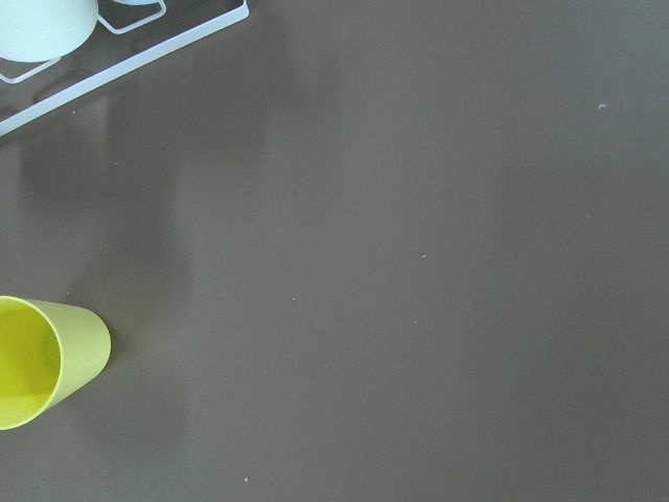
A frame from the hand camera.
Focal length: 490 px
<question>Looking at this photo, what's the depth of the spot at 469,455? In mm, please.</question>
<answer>348 millimetres</answer>
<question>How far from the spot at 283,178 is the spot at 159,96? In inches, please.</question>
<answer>4.5 inches</answer>
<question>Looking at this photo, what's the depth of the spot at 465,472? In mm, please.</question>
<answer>347 millimetres</answer>
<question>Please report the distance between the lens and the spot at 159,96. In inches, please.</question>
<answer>14.6 inches</answer>
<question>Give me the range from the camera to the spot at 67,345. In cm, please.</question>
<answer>28.7 centimetres</answer>
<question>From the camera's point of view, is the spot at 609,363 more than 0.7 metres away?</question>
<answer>no</answer>
